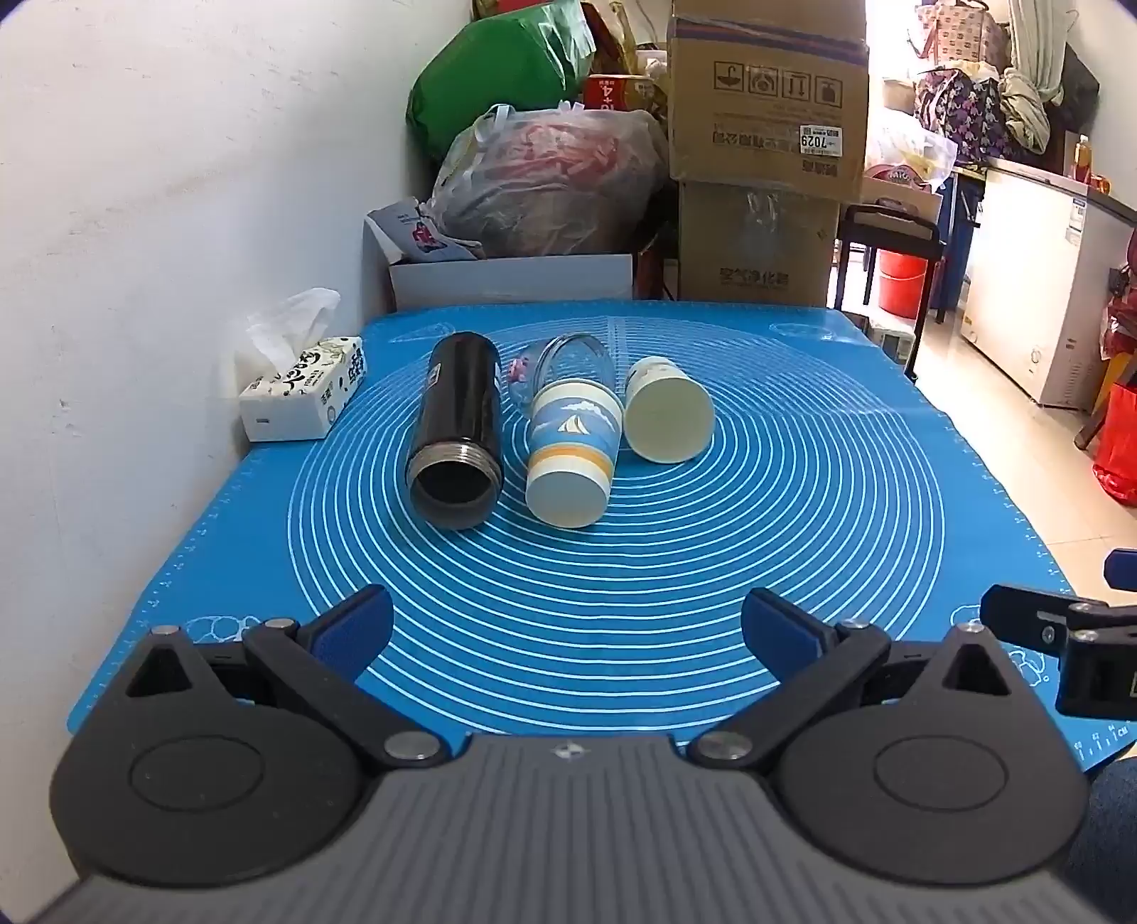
Ignore everything else; how wide is the black flask located at (455, 447)? 6.0 centimeters
Estimate the distance that separates the white paper cup located at (669, 412) and the black flask located at (455, 447). 15.7 centimeters
Depth of the white paper cup located at (669, 412) from the viewer? 38.4 centimeters
Which is farther from the spot the photo was taken from, the tissue box located at (302, 402) or the black flask located at (455, 447)? the tissue box
